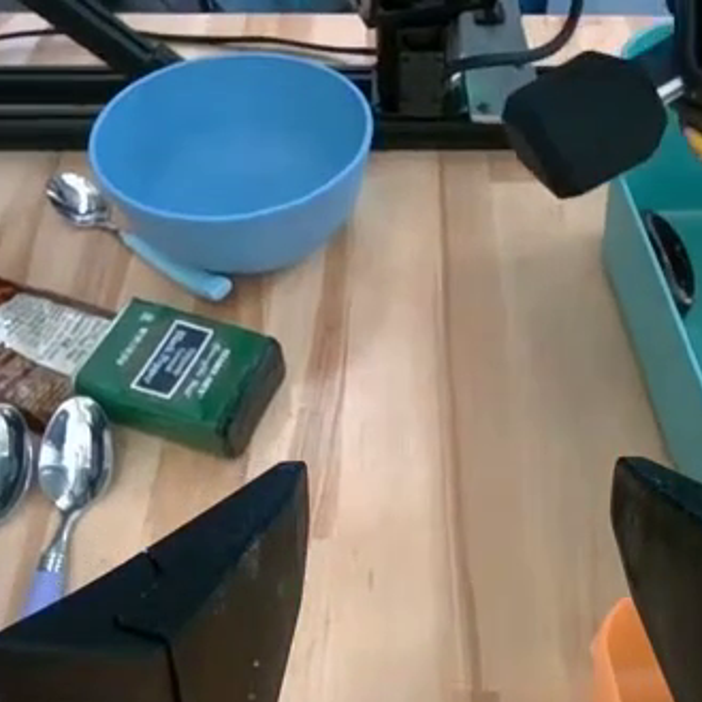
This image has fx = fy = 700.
Which vertical line of a 3x3 composition grid lies closer to the blue bowl at column 231, row 137: right or left?
Left
If the camera panned right, would the blue bowl at column 231, row 137's distance from the centre of the view grow?
Yes
